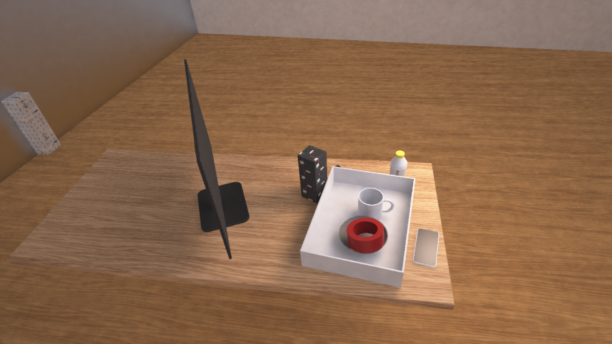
How far off is the box @ (312,173) from whoever took this picture (feet)? Return JSON.
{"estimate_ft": 4.1}
Which is closer to where the photo was taken from, the monitor @ (227,190) or the point at (502,288)? Return JSON.
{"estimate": "monitor @ (227,190)"}
Distance, the monitor @ (227,190) to the point at (355,171) (feet)? Return JSON.
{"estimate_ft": 1.6}
What depth would a depth sensor at the camera report for the bottle @ (398,164) (feet)? Return JSON.
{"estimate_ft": 4.3}
